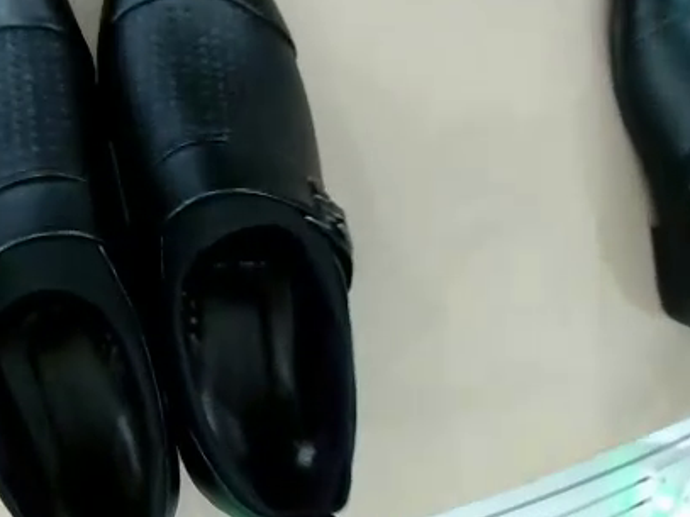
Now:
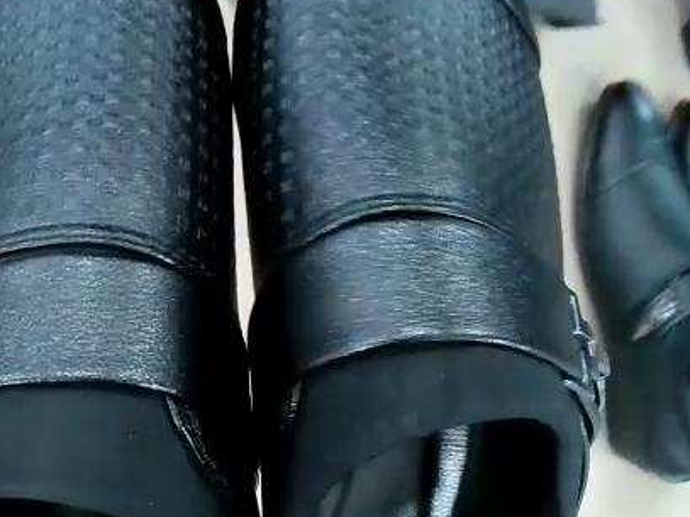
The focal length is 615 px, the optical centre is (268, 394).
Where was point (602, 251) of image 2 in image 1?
[647, 100]
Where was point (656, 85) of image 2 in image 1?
out of view
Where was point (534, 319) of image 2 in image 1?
moved
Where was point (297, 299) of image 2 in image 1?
moved
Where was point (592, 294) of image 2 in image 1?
[637, 146]
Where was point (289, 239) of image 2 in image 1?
moved
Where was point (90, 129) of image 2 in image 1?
moved
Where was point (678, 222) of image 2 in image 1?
out of view
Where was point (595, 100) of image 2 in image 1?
out of view
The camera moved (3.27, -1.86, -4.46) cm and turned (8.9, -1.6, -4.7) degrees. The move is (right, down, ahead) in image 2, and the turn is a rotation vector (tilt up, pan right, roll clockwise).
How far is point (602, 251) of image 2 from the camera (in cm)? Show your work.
In image 1: (647, 100)
Lens distortion: too large to triangulate
Estimated depth ≈ 35.4 cm
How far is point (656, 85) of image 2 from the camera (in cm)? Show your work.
In image 1: out of view, so can't triangulate
Estimated depth ≈ 37.4 cm
